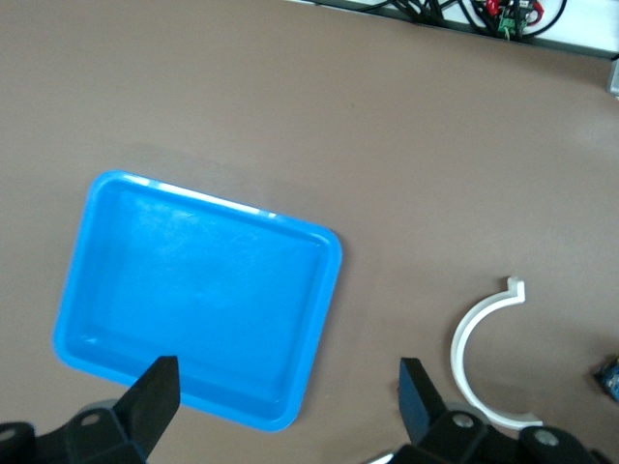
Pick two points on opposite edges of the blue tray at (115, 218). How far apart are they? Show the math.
Real span ≈ 33.5 cm
Edge pixels: (70, 265), (319, 336)
Span in pixels = √((319 − 70)² + (336 − 265)²) = 259 px
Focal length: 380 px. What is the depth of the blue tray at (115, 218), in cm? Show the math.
Depth = focal length × real span ÷ span in pixels = 380 × 33.5 ÷ 259 = 49.2 cm
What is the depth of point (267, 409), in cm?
47.8
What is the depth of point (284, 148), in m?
0.48
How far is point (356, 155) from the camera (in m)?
0.48
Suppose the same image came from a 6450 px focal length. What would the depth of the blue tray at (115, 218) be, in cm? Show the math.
Depth = focal length × real span ÷ span in pixels = 6450 × 33.5 ÷ 259 = 834.3 cm
